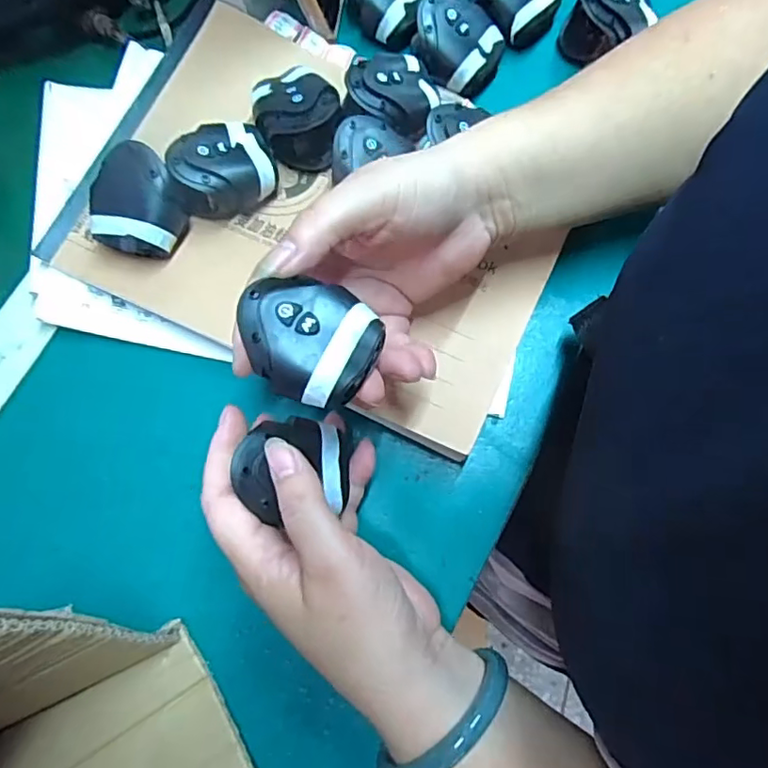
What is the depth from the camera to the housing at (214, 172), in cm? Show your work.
Edges: (166, 171), (277, 171)
Real size parallel to the image plane ≈ 6.7 cm
Size in pixels = 277 - 166 = 111 px
Focal length ≈ 570 px
Distance = focal length · real size / size in pixels = 570 · 6.7 / 111 = 34.4 cm
